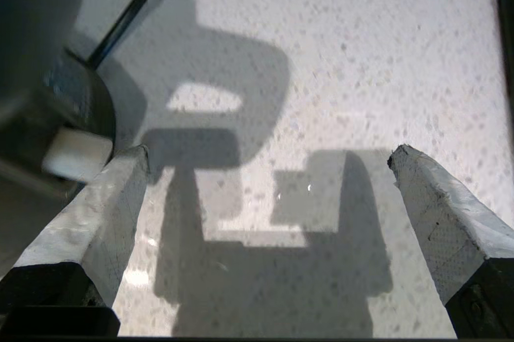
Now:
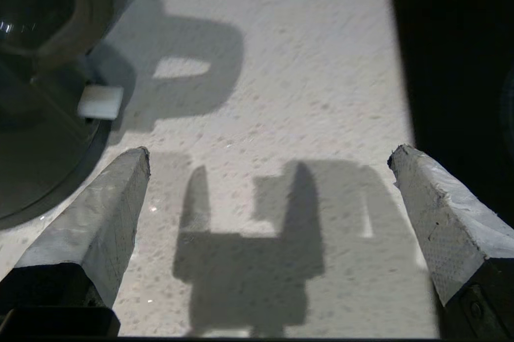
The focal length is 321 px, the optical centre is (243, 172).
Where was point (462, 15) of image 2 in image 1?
out of view
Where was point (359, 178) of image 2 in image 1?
hidden
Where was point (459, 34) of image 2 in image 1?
out of view
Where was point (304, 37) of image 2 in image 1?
[369, 60]
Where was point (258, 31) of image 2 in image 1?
[309, 48]
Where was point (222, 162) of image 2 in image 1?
[246, 225]
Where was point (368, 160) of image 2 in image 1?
hidden
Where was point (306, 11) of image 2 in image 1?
[374, 25]
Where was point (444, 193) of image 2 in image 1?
on the gripper
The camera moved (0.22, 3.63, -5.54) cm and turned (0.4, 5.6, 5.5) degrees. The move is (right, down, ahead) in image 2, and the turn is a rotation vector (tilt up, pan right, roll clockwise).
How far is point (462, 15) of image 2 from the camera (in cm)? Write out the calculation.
Same point in image 1: out of view, so can't triangulate
Depth ~ 26.9 cm
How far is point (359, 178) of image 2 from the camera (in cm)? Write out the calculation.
Same point in image 1: hidden, so can't triangulate
Depth ~ 21.6 cm
